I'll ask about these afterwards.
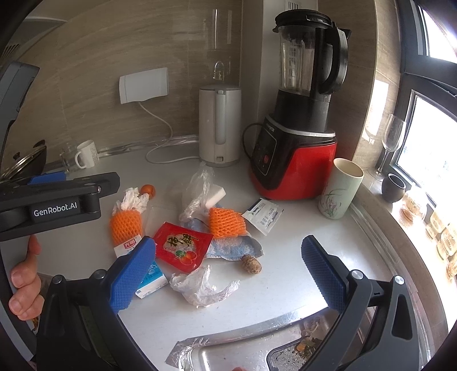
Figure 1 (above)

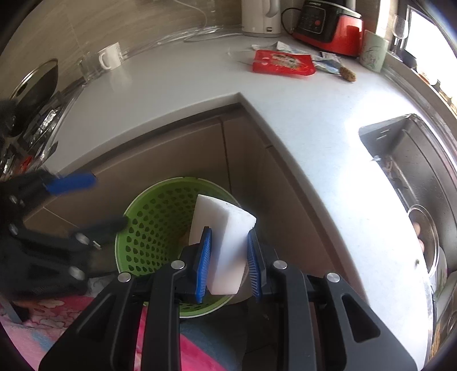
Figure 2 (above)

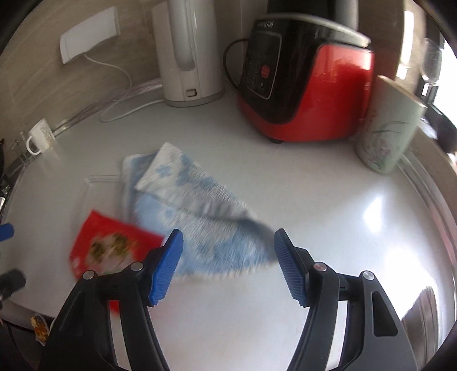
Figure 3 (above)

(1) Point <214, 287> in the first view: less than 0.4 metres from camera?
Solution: yes
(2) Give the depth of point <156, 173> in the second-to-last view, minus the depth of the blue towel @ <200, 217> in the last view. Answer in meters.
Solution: 0.143
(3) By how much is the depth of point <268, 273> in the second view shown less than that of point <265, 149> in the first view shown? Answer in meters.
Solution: 0.351
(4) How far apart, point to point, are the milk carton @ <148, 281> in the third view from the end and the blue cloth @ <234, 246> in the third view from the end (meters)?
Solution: 0.179
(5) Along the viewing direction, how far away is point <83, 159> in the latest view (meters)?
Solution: 0.270
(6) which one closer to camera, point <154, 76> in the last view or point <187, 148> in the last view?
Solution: point <187, 148> in the last view
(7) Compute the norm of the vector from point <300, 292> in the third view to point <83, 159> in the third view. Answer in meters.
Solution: 0.406
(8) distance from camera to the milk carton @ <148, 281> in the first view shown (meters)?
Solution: 0.233
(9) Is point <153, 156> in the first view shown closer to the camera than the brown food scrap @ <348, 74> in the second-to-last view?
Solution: no
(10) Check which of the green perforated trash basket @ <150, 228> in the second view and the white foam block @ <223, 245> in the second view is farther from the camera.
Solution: green perforated trash basket
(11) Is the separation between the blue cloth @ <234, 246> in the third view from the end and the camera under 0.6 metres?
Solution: yes
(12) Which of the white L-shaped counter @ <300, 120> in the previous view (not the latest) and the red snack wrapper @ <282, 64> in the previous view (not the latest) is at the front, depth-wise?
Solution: white L-shaped counter
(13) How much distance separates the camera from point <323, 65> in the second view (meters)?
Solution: 0.291
